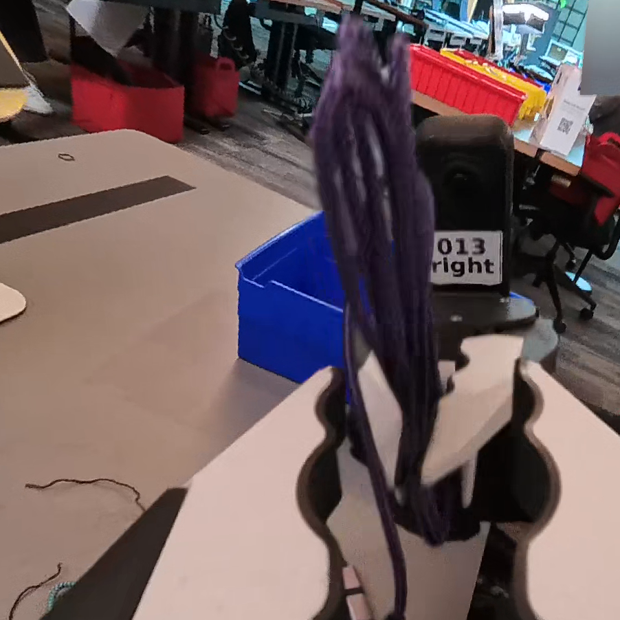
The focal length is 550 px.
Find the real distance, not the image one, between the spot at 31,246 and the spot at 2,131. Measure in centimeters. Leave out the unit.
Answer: 242
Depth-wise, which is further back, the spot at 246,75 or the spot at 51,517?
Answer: spot at 246,75
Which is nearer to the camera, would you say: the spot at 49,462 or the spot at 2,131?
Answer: spot at 49,462
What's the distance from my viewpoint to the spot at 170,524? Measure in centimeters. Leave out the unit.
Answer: 9
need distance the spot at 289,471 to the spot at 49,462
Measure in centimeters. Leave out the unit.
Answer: 39
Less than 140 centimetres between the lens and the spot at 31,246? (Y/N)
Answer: Y
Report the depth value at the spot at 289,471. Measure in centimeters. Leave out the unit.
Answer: 10
